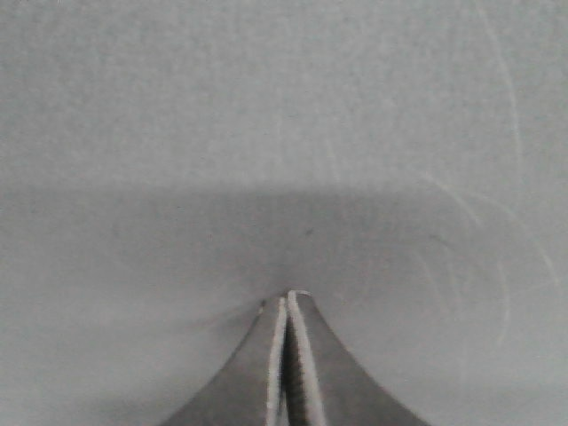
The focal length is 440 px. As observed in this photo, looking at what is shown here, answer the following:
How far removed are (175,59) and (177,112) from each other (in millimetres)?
11

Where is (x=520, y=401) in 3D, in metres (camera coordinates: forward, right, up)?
(0.133, 0.072, -0.060)

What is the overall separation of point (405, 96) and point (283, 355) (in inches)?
2.37

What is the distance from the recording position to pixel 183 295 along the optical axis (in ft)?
0.37

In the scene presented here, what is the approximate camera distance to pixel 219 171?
99 millimetres

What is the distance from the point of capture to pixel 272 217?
10.5 cm

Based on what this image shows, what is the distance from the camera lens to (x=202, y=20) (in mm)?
86

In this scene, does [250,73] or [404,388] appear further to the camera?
[404,388]

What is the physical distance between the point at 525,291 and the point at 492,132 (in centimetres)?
4.6

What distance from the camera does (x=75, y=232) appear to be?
0.10m

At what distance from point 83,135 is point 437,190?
81mm

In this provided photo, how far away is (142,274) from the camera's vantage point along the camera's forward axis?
0.11 metres

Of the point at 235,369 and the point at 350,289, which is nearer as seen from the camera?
the point at 235,369

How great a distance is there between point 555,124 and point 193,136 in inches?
3.14

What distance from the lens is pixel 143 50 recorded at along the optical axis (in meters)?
0.09

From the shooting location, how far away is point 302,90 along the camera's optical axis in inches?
3.64

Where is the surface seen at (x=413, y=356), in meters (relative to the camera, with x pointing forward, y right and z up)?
(0.125, 0.038, -0.044)

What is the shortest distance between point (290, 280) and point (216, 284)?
19 mm

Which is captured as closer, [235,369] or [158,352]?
[235,369]

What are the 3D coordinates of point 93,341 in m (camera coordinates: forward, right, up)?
(0.118, -0.050, -0.037)

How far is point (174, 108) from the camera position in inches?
3.66
